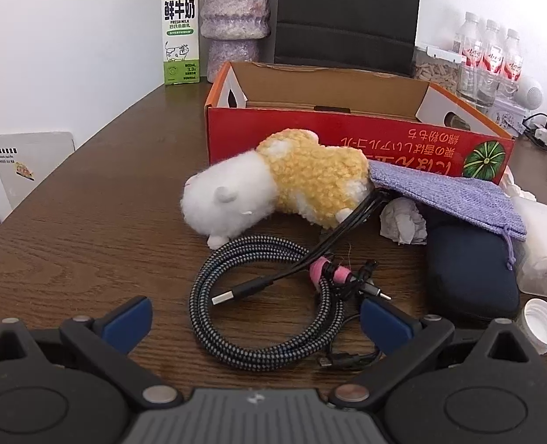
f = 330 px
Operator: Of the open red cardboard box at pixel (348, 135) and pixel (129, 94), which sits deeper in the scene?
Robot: pixel (129, 94)
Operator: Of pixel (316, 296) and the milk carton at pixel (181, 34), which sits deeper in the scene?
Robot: the milk carton at pixel (181, 34)
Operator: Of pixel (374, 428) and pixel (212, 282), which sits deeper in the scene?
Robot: pixel (212, 282)
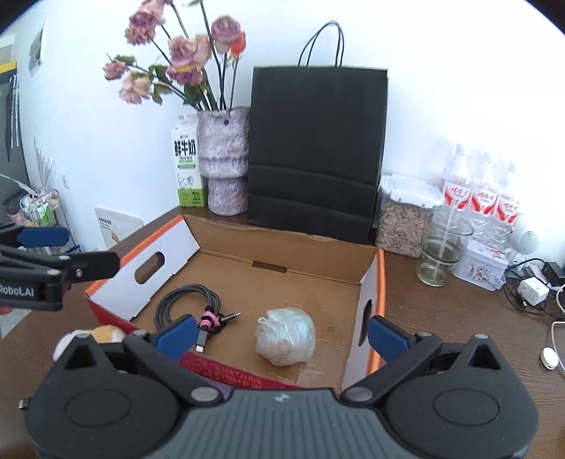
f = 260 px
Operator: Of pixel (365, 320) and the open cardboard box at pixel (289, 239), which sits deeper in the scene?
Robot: the open cardboard box at pixel (289, 239)
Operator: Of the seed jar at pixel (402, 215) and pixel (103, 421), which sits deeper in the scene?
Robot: the seed jar at pixel (402, 215)
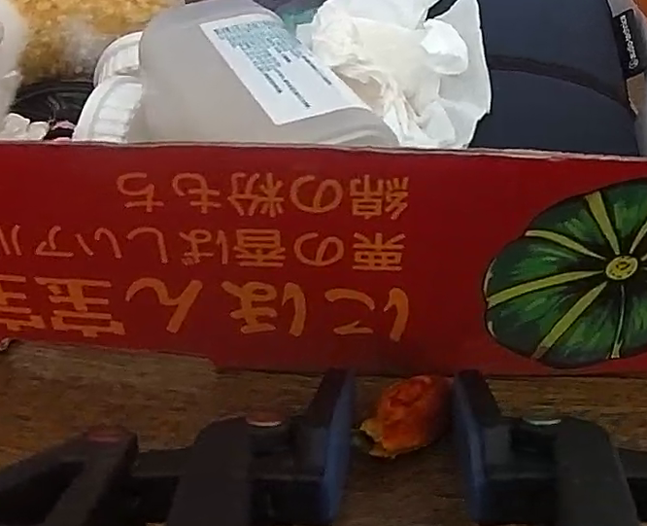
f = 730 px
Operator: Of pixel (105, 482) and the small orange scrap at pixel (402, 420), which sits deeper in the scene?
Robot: the small orange scrap at pixel (402, 420)
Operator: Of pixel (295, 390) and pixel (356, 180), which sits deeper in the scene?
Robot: pixel (295, 390)
